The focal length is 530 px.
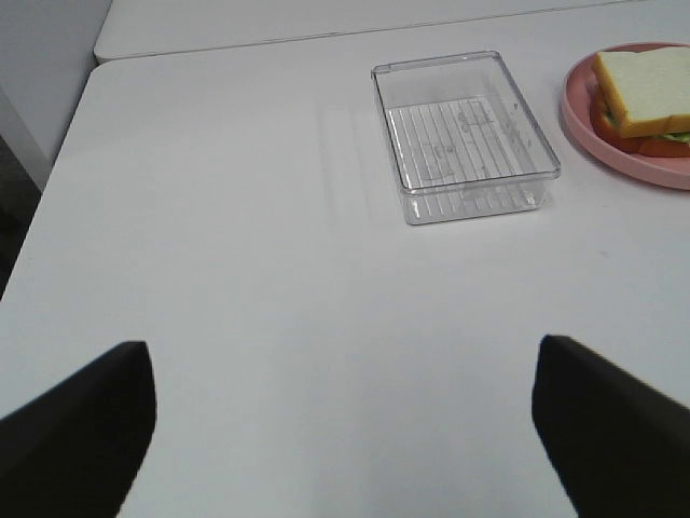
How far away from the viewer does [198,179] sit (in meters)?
0.531

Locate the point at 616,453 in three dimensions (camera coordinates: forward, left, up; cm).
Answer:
(9.1, -4.6, -3.7)

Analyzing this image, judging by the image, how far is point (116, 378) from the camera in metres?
0.101

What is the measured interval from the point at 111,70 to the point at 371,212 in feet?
1.353

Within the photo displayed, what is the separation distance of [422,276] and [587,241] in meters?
0.143

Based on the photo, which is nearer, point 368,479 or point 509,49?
point 368,479

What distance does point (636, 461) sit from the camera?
8.5 cm

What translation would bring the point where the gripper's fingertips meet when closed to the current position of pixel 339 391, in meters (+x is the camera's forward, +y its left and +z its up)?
(0.255, 0.003, -0.078)

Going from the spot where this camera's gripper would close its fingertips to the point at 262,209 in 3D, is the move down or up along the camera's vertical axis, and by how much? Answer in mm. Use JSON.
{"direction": "up", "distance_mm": 55}

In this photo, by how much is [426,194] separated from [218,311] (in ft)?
0.640

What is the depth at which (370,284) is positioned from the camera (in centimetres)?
43.5

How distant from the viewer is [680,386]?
0.363 m

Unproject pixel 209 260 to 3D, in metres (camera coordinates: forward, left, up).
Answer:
(0.462, 0.116, -0.022)

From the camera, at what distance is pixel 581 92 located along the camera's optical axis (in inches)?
22.19

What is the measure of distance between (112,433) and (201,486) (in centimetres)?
27.5

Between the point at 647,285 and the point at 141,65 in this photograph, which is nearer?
the point at 647,285

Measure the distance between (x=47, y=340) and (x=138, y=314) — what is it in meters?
0.070

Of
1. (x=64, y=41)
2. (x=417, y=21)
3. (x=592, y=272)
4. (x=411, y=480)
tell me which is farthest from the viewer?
(x=417, y=21)

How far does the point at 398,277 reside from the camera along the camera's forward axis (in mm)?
438

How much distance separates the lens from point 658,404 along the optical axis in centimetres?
8.8

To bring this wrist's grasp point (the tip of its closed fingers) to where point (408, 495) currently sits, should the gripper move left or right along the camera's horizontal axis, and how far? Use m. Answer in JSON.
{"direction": "right", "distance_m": 0.040}

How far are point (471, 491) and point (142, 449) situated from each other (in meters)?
0.270

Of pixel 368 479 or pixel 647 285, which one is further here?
pixel 647 285

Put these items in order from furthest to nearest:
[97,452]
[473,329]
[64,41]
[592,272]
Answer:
[64,41], [592,272], [473,329], [97,452]

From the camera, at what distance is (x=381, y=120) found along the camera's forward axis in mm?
564

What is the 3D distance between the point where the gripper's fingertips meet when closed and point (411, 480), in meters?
0.250

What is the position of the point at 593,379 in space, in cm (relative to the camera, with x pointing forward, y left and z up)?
(9.7, -4.5, -2.6)
